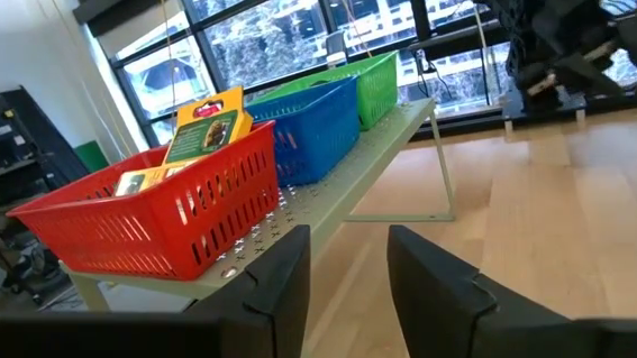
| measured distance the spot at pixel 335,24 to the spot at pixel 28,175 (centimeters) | 271.3 |
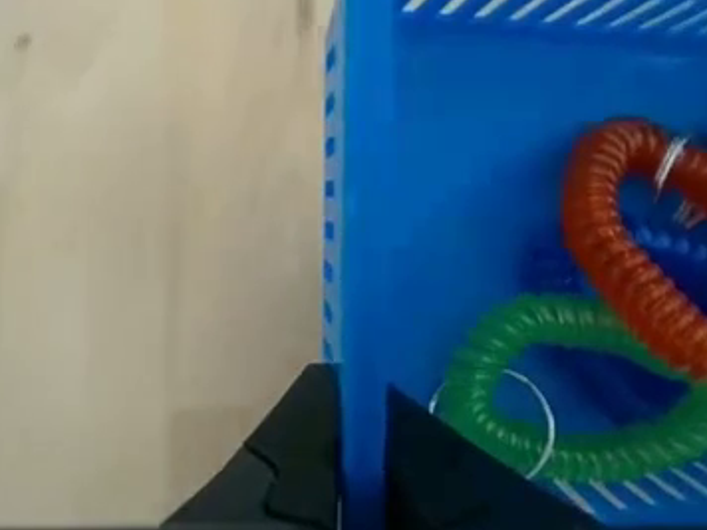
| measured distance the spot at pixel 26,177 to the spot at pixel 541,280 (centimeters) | 14.4 |
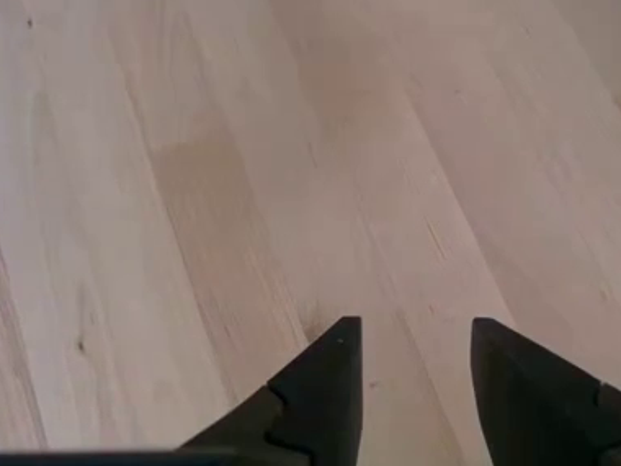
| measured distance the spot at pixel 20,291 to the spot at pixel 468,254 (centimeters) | 23.6 |
